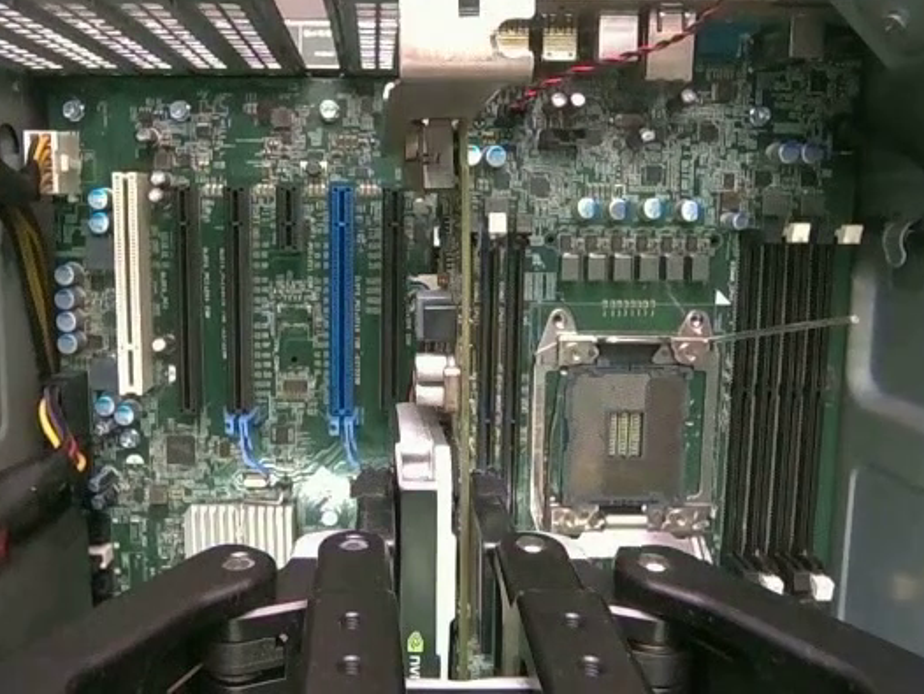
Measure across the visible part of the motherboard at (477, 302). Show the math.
Actual size ≈ 27.5 cm
Edge pixels: (59, 328), (743, 287)
Apparent size = √((743 - 59)² + (328 - 287)²) = 685 px
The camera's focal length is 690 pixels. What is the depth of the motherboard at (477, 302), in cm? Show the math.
Depth = focal length · actual size / apparent size = 690 · 27.5 / 685 = 27.7 cm
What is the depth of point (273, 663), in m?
0.095
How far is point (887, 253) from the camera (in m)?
0.261
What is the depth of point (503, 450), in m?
0.283
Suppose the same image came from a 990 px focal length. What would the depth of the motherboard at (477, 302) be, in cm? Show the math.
Depth = focal length · actual size / apparent size = 990 · 27.5 / 685 = 39.7 cm
